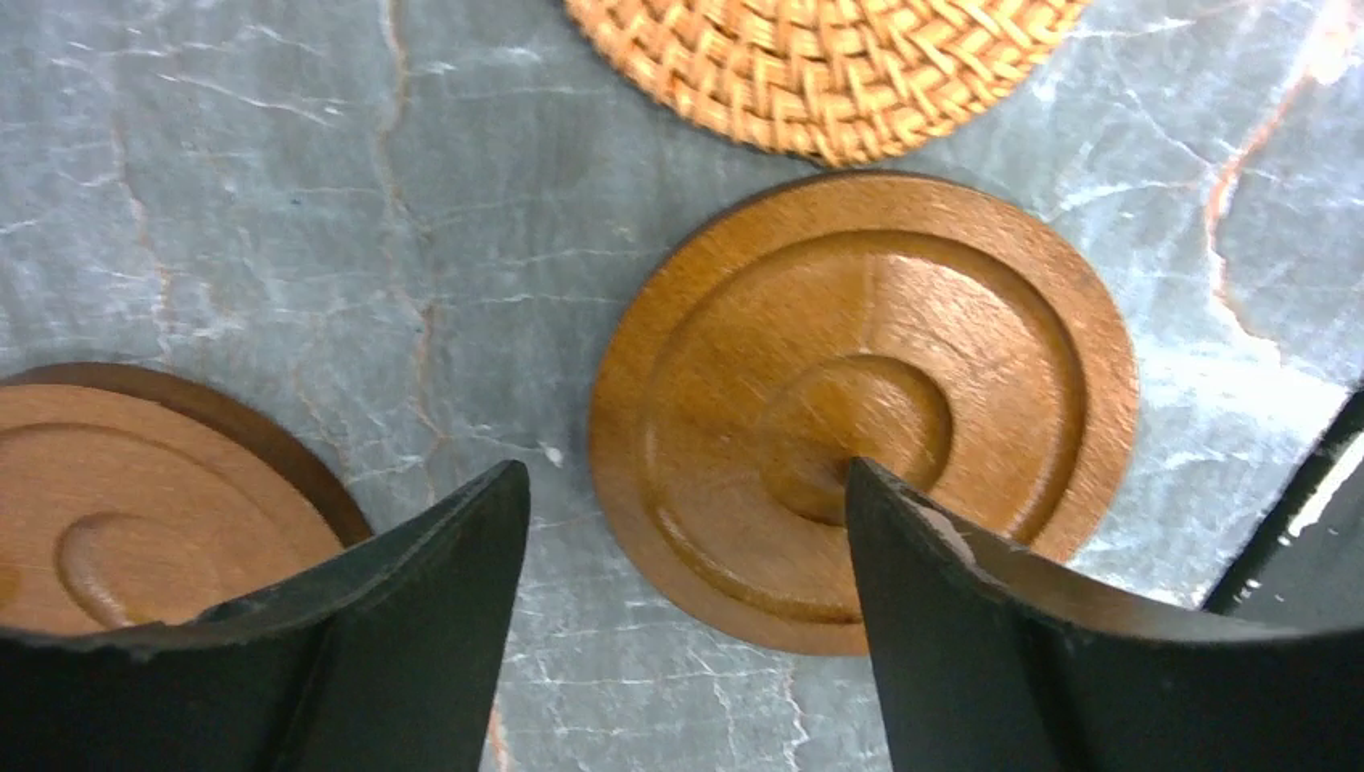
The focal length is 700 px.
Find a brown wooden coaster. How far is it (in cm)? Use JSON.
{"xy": [879, 322], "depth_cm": 13.2}
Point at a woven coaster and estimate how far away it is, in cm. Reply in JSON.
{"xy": [830, 81], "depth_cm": 11.7}
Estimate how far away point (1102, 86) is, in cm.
12.2
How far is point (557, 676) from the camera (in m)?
0.184
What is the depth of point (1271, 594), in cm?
16.5
